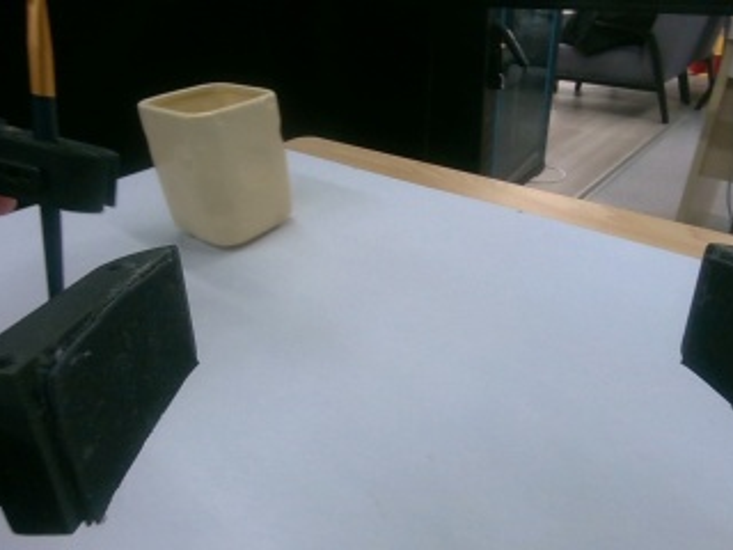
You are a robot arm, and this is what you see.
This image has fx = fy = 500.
Pixel 500,118 — depth in mm? Say it as you would aloud.
One thousand six hundred seventy-five millimetres.
How far from the camera would you say pixel 408,473 is in mm? Say it as you would aloud.
Two hundred twenty-five millimetres.
Estimate the distance between the camera and pixel 227,464. Answer in mm. Say it as you would aloud.
Two hundred thirty-nine millimetres.
Roughly how far is pixel 225,253 from pixel 227,464 in the actual scene in mm? Say it as you would aloud.
Two hundred nine millimetres.
Who's closer to the camera, pixel 225,253 or pixel 713,118?
Pixel 225,253.
I want to know how far pixel 466,115 is from pixel 211,225. Answer in mm. Say it as you would aloud.
One thousand three hundred three millimetres.
